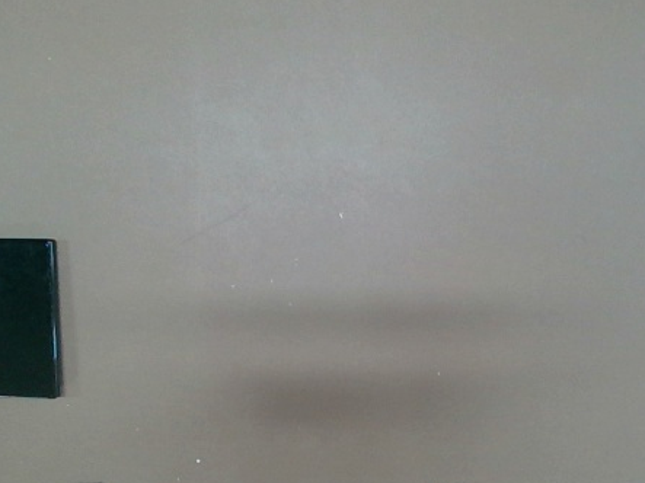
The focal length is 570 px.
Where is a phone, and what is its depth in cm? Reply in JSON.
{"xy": [18, 265], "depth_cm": 53.5}
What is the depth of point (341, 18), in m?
0.506
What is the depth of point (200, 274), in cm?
54.1
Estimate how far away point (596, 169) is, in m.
0.522
